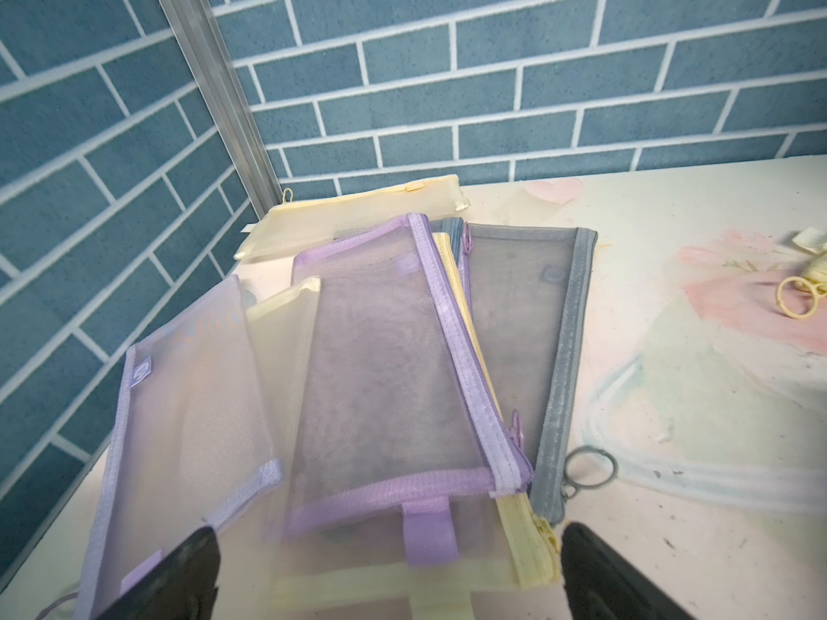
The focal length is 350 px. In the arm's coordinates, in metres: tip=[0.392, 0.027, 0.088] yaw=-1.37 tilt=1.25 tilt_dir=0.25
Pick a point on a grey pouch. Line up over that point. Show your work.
Grey pouch: pixel (526, 269)
Spot straight below the gripper: (416, 591)
Error right in the picture ≈ 0.098 m
Error up in the picture ≈ 0.197 m
Picture right, in the arm's axes = (cos(yaw), sin(yaw)) = (cos(-1.37), sin(-1.37)) = (0.199, -0.980)
Picture up, in the arm's axes = (-sin(yaw), cos(yaw)) = (0.980, 0.199)
Move = error right × picture right + error up × picture up = 0.098 × (0.199, -0.980) + 0.197 × (0.980, 0.199) = (0.213, -0.057) m
New position = tip + move = (0.392, 0.027) + (0.213, -0.057) = (0.605, -0.030) m
Length of the move = √(0.213² + (-0.057)²) = 0.220 m
Already lined up (within 0.02 m)? 0.220 ≥ 0.02, so no
